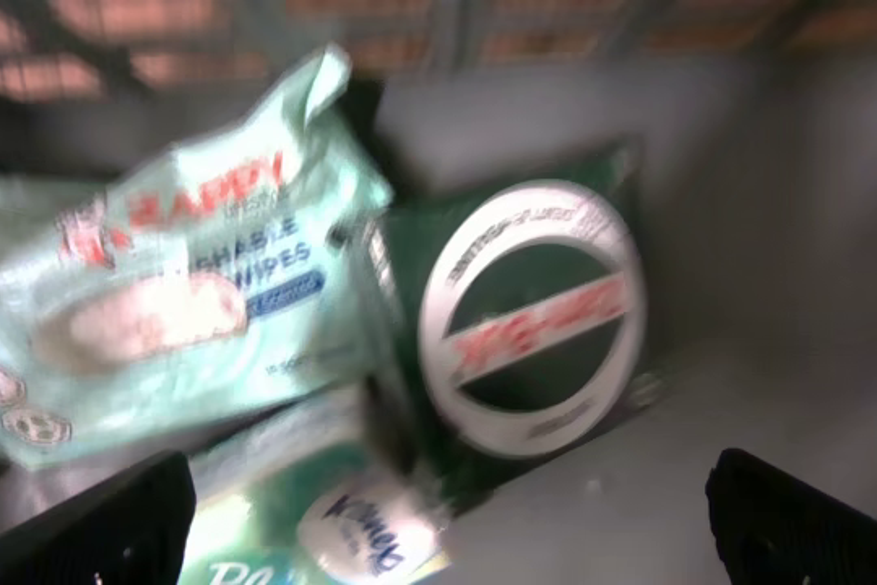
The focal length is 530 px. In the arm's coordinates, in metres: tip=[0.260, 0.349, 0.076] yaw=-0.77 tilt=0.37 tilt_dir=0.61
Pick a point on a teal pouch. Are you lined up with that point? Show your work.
Teal pouch: pixel (140, 316)
Going straight down, the gripper lands at: (434, 444)
Offset right in the picture ~ -0.063 m
Offset up in the picture ~ 0.027 m
Picture right, in the arm's axes = (cos(yaw), sin(yaw)) = (cos(-0.77), sin(-0.77)) = (0.718, -0.696)
Picture up, in the arm's axes = (-sin(yaw), cos(yaw)) = (0.696, 0.718)
Move = offset right * picture right + offset up * picture up = -0.063 * (0.718, -0.696) + 0.027 * (0.696, 0.718) = (-0.026, 0.063) m
New position = tip + move = (0.260, 0.349) + (-0.026, 0.063) = (0.234, 0.412) m
Distance to move = sqrt((-0.026)**2 + 0.063**2) = 0.068 m
Lined up (within 0.02 m)? 0.068 >= 0.02, so no
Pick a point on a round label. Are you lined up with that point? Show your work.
Round label: pixel (548, 218)
Going straight down, the gripper lands at: (434, 444)
Offset right in the picture ~ 0.024 m
Offset up in the picture ~ 0.048 m
Picture right, in the arm's axes = (cos(yaw), sin(yaw)) = (cos(-0.77), sin(-0.77)) = (0.718, -0.696)
Picture up, in the arm's axes = (-sin(yaw), cos(yaw)) = (0.696, 0.718)
Move = offset right * picture right + offset up * picture up = 0.024 * (0.718, -0.696) + 0.048 * (0.696, 0.718) = (0.051, 0.018) m
New position = tip + move = (0.260, 0.349) + (0.051, 0.018) = (0.311, 0.367) m
Distance to move = sqrt(0.051**2 + 0.018**2) = 0.054 m
Lined up (within 0.02 m)? 0.054 >= 0.02, so no
